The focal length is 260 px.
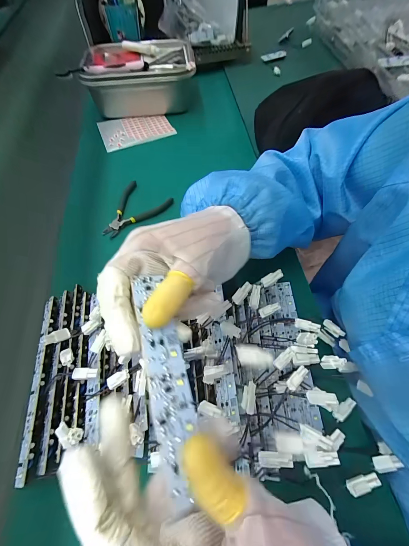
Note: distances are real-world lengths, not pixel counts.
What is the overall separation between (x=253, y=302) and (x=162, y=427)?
174 millimetres

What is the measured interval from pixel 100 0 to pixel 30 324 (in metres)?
0.78

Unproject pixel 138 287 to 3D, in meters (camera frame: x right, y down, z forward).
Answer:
(-0.044, 0.010, 0.170)

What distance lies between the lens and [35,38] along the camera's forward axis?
737 millimetres

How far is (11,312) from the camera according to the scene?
492 millimetres

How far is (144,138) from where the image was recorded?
55.3 cm

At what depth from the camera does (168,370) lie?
0.15 meters

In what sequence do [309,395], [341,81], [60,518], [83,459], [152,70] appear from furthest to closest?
[152,70] > [341,81] > [60,518] > [309,395] > [83,459]

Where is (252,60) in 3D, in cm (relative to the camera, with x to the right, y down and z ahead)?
(13.1, -57.6, 69.4)

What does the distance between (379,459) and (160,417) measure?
226 mm

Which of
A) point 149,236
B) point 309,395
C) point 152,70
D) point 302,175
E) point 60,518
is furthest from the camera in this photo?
point 152,70

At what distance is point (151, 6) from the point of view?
2.569 ft

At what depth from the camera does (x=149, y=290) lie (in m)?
0.17

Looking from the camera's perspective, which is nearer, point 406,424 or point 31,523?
point 406,424

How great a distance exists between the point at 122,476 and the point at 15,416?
44.7 centimetres

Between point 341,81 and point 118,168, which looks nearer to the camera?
point 341,81

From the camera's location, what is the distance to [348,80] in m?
0.46

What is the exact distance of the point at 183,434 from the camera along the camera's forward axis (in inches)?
5.47

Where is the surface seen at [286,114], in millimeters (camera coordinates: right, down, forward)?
(146, -284, 458)

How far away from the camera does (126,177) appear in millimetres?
575

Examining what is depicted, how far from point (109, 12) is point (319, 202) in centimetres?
73.2

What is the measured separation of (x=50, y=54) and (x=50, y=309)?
0.80m

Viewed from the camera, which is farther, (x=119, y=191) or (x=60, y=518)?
(x=119, y=191)
